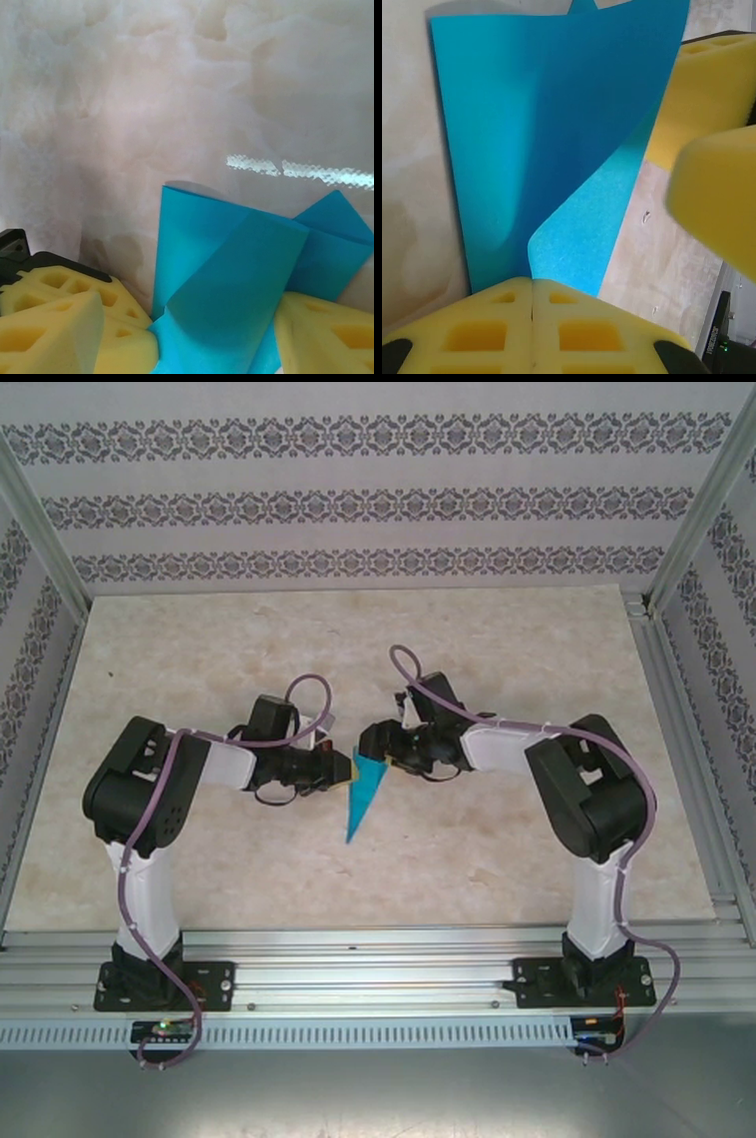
Advance the TCP 3 centimetres along its approach direction: would it remain short of the thin teal-blue paper sheet seen at x=516, y=132? True or false? false
How far is the thin teal-blue paper sheet seen at x=516, y=132 displaced vertically from the end effector's aim, in the end effector frame? up by 3.8 centimetres
